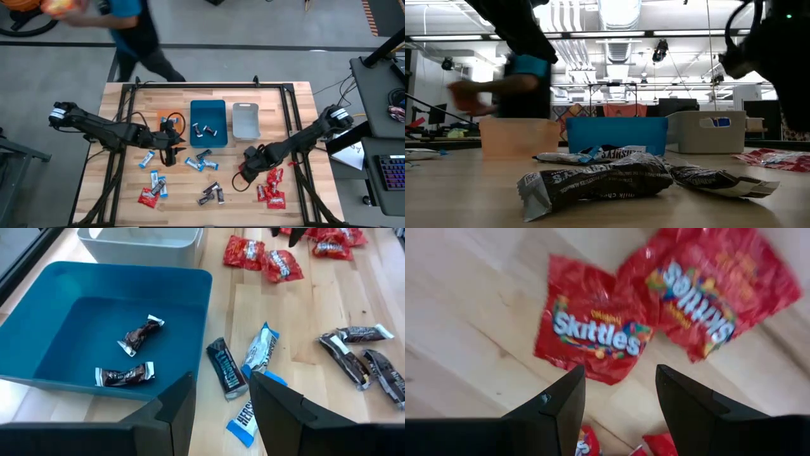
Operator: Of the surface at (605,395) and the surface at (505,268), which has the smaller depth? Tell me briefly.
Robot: The surface at (505,268).
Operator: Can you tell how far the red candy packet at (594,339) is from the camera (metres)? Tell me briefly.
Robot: 0.127 metres.
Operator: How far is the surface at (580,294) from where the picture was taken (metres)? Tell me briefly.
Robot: 0.123 metres.
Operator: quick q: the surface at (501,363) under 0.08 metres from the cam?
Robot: no
